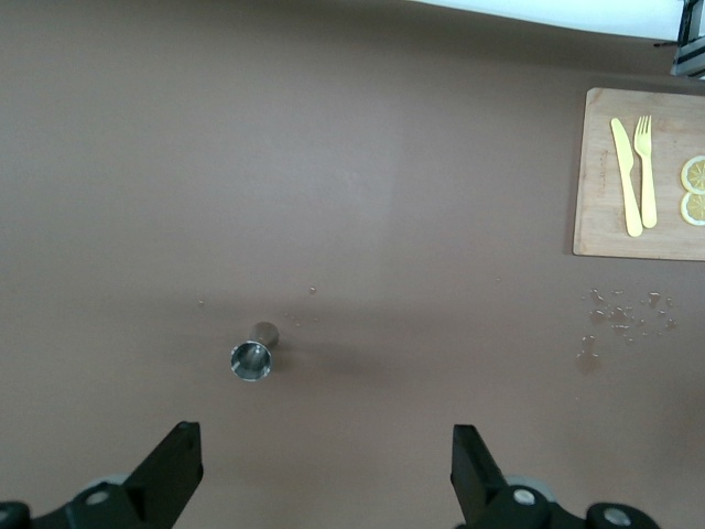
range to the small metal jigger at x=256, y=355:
0.538 m
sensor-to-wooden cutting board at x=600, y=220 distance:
0.612 m
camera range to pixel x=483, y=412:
0.651 m
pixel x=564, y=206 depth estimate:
0.624 m
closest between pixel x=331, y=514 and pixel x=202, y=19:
pixel x=202, y=19
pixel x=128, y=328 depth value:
0.591 m
